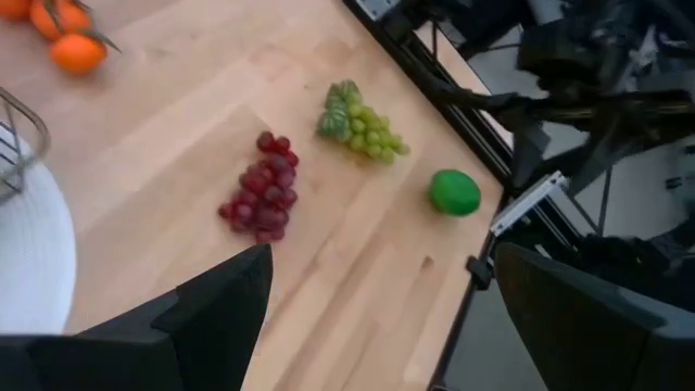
[INFO] the green fruit physical width: 0.08 metres
[INFO] the green fruit observed depth: 0.52 metres
